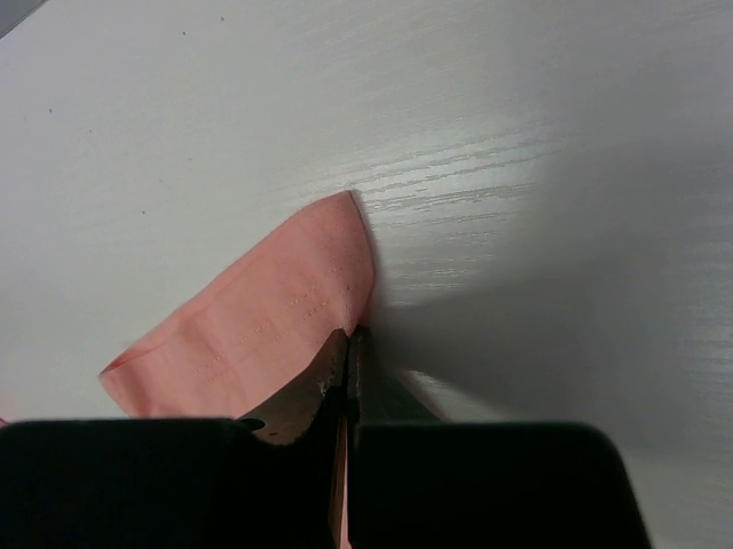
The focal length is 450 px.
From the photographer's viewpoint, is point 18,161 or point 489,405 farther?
point 18,161

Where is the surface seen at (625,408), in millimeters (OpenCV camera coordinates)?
(67, 34, 117)

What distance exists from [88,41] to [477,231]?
16.8 cm

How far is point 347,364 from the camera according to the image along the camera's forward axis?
112 millimetres

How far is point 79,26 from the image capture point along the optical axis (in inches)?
6.86

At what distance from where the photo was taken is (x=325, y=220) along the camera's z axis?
14.3 cm

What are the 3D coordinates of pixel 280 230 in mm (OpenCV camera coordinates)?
(-30, -16, 154)

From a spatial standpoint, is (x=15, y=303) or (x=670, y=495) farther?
(x=15, y=303)

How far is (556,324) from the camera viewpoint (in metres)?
0.12

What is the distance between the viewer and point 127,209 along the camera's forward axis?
19.3 cm

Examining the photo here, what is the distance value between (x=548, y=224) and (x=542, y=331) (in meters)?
0.03

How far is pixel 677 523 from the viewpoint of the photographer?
0.390ft

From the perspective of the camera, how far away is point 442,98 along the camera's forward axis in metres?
0.12

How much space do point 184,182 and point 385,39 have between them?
0.10 m

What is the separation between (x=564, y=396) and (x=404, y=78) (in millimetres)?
96

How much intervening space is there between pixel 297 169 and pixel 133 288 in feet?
0.38

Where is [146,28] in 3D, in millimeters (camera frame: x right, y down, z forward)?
(-79, -88, 158)

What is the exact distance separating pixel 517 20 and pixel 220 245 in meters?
0.12

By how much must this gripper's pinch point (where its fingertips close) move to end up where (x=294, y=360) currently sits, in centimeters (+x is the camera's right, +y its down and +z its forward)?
(-2.2, 1.1, 1.5)

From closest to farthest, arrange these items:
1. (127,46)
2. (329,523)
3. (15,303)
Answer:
1. (329,523)
2. (127,46)
3. (15,303)

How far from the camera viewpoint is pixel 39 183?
22.2 cm

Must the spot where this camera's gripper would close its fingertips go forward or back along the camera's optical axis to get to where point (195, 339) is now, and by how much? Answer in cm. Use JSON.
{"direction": "forward", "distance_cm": 4.2}

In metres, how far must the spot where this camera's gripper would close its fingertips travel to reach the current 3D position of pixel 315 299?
0.02

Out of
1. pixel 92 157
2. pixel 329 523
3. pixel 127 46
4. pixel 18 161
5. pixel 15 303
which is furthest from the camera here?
pixel 15 303

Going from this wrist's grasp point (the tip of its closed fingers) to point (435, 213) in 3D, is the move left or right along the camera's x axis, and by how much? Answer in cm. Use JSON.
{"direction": "right", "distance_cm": 2.4}

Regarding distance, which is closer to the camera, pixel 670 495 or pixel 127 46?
pixel 670 495

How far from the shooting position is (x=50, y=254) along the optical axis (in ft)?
0.78
